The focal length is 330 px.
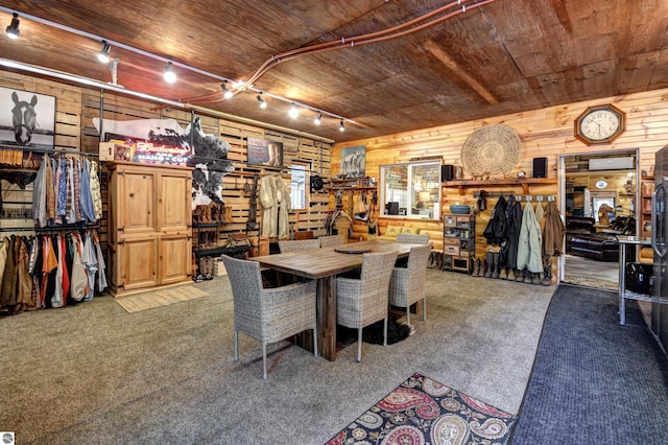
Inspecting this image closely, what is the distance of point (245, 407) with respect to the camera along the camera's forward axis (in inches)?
83.0

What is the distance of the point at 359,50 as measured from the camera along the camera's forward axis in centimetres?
336

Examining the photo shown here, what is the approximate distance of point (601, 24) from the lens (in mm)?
2867

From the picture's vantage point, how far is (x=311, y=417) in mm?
2012

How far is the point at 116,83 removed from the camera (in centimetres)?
403

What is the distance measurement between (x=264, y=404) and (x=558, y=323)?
3.31 meters

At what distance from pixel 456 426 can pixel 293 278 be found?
70.8 inches

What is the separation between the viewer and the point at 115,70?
11.7ft

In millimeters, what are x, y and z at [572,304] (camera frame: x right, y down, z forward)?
(3139, 1078, 4305)

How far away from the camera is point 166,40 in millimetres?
3168

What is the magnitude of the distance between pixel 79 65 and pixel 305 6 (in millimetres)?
3050

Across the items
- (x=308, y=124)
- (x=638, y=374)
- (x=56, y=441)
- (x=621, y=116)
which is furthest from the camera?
(x=308, y=124)

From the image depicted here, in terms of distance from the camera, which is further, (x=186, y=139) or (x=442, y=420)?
(x=186, y=139)

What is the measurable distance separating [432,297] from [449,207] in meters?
2.49

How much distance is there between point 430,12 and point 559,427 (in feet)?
10.1

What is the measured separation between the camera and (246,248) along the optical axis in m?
6.03

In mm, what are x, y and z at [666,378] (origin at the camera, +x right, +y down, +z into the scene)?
(2502, 1174, 2461)

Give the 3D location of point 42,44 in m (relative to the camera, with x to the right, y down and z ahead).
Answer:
(-2.99, -1.82, 3.35)

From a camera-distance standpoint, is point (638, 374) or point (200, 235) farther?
point (200, 235)

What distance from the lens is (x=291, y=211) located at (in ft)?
24.1

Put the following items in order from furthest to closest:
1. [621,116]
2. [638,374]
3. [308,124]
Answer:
1. [308,124]
2. [621,116]
3. [638,374]

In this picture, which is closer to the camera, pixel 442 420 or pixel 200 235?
pixel 442 420

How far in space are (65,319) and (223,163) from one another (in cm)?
339
